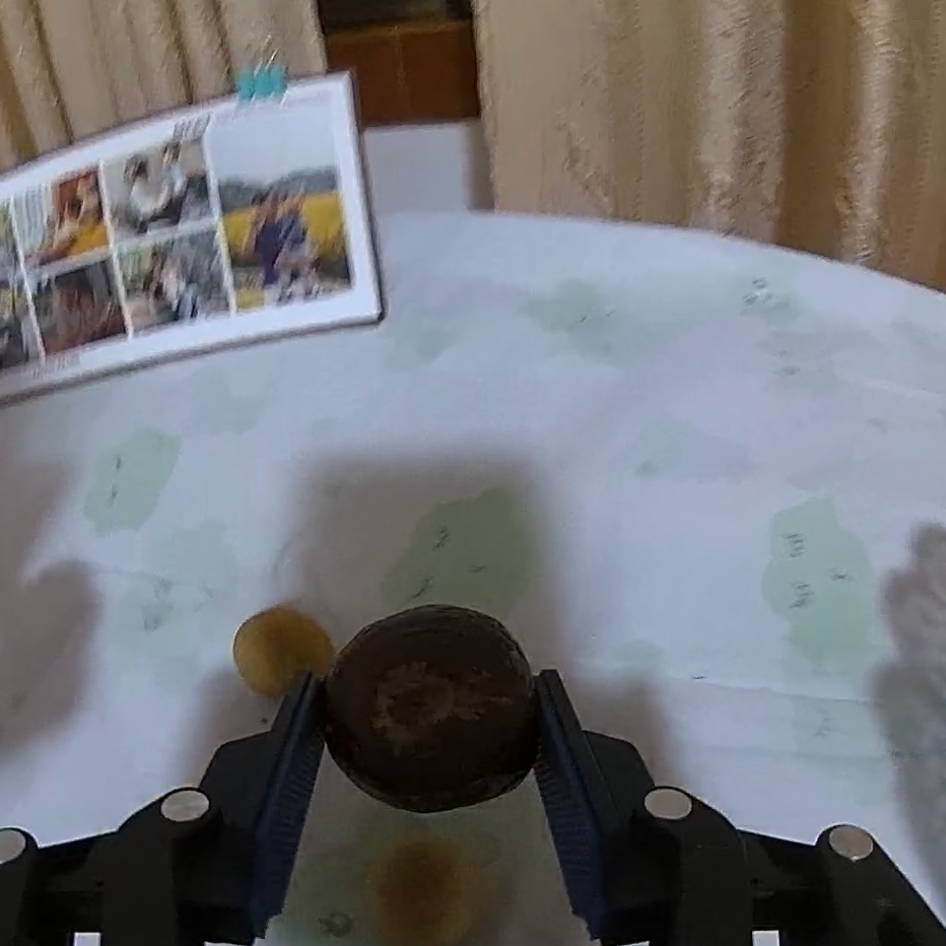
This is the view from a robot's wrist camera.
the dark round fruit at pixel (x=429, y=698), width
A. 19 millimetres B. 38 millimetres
B
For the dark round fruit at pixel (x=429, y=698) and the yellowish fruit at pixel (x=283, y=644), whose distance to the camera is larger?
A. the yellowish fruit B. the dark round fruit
A
